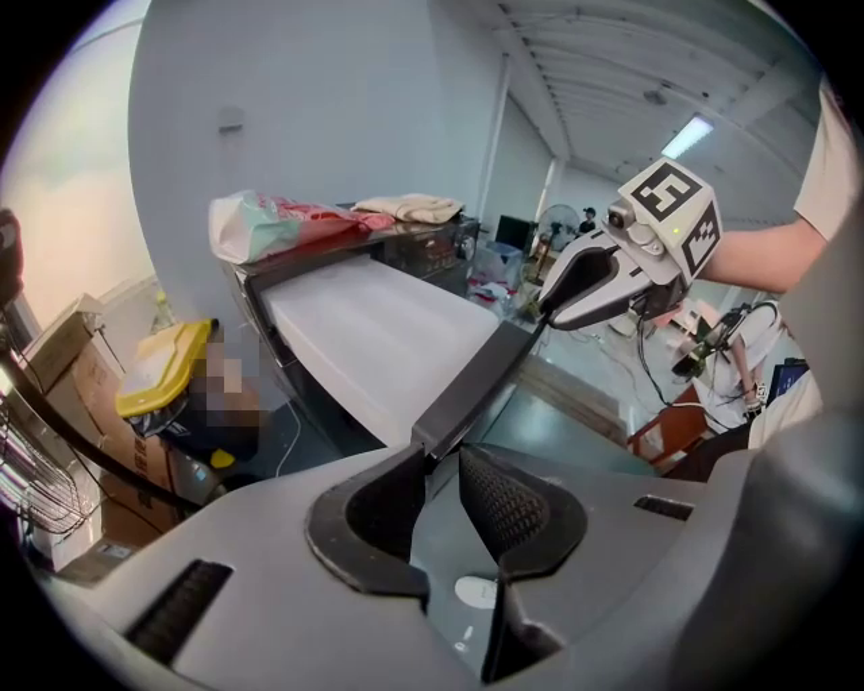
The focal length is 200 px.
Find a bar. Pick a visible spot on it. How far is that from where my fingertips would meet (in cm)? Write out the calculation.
Where the fingertips would meet: pixel (450, 438), depth ~ 11.0 cm
Bar: pixel (471, 385), depth ~ 14.5 cm
Forward = object depth - fingertip depth = 14.5 - 11.0 = 3.5 cm
Right of the fingertips ~ 1.7 cm
Down from the fingertips ~ -2.4 cm
Total distance = sqrt(forward**2 + right**2 + down**2) = sqrt(3.5**2 + 1.7**2 + (-2.4)**2) = 4.6 cm
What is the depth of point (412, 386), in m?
0.14
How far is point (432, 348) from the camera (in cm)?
16.2
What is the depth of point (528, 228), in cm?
215.4
